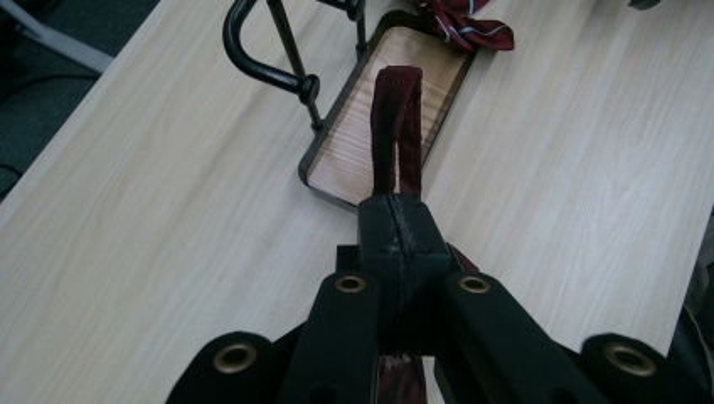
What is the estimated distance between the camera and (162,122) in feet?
1.260

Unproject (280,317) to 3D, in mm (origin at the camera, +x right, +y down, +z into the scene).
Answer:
(-64, 99, 311)

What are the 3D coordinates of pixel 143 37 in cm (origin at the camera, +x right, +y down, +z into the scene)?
(-24.7, -19.1, 42.2)

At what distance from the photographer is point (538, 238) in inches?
12.06

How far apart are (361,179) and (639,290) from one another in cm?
24.1

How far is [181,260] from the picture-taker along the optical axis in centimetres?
33.6

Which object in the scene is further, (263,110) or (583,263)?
(263,110)

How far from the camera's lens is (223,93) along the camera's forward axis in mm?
386

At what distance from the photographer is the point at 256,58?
0.394 m

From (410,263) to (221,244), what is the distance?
11.41 inches

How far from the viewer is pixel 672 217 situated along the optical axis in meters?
0.299

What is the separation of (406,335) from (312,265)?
0.245 metres

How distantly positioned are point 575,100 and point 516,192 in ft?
0.364

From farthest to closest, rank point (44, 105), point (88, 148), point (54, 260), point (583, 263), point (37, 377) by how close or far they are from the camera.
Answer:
point (44, 105) → point (88, 148) → point (54, 260) → point (37, 377) → point (583, 263)

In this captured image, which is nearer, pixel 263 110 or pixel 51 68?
pixel 263 110

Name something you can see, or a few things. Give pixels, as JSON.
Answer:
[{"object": "dark maroon strap", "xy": [396, 127]}]

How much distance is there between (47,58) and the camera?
141.8 centimetres

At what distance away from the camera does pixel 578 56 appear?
35.3 cm
